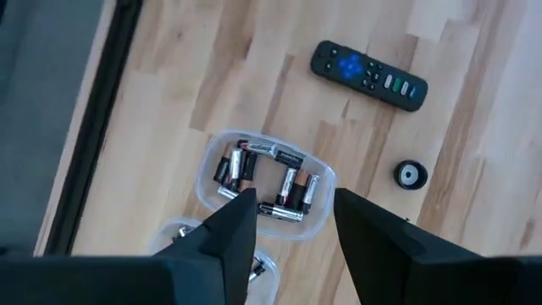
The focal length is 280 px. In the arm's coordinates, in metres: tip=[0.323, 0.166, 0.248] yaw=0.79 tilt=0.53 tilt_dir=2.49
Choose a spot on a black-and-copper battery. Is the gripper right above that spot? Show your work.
Black-and-copper battery: at (289, 180)
Going straight down, the gripper lands at: (296, 202)
Offset right in the picture ~ -0.008 m
Offset up in the picture ~ 0.027 m
Picture right, in the arm's axes = (cos(yaw), sin(yaw)) = (cos(0.79), sin(0.79)) = (0.704, 0.710)
Picture up, in the arm's axes = (-sin(yaw), cos(yaw)) = (-0.710, 0.704)
Move = offset right * picture right + offset up * picture up = -0.008 * (0.704, 0.710) + 0.027 * (-0.710, 0.704) = (-0.025, 0.013) m
New position = tip + move = (0.323, 0.166) + (-0.025, 0.013) = (0.298, 0.179) m
Length of the move = sqrt((-0.025)**2 + 0.013**2) = 0.028 m
Lined up (within 0.02 m)? 0.028 >= 0.02, so no
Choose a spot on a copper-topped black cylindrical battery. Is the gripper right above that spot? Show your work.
Copper-topped black cylindrical battery: at (294, 203)
Going straight down, the gripper lands at: (296, 202)
Offset right in the picture ~ -0.003 m
Offset up in the picture ~ -0.001 m
Picture right, in the arm's axes = (cos(yaw), sin(yaw)) = (cos(0.79), sin(0.79)) = (0.704, 0.710)
Picture up, in the arm's axes = (-sin(yaw), cos(yaw)) = (-0.710, 0.704)
Move = offset right * picture right + offset up * picture up = -0.003 * (0.704, 0.710) + (-0.001) * (-0.710, 0.704) = (-0.001, -0.003) m
New position = tip + move = (0.323, 0.166) + (-0.001, -0.003) = (0.322, 0.163) m
Length of the move = sqrt((-0.001)**2 + (-0.003)**2) = 0.003 m
Lined up (within 0.02 m)? 0.003 < 0.02, so yes
